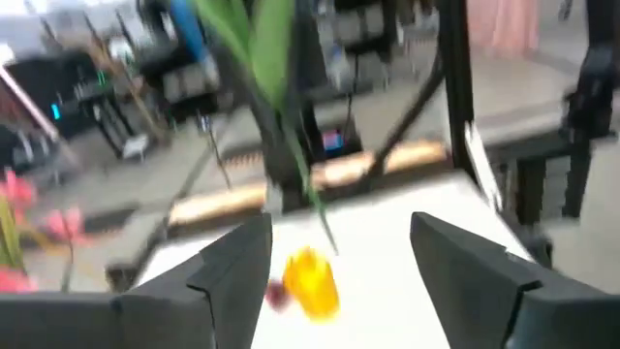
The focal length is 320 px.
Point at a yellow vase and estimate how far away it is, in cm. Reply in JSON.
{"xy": [308, 276], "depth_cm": 43.5}
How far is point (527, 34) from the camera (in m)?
3.26
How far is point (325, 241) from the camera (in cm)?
60.7
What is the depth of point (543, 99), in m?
2.53
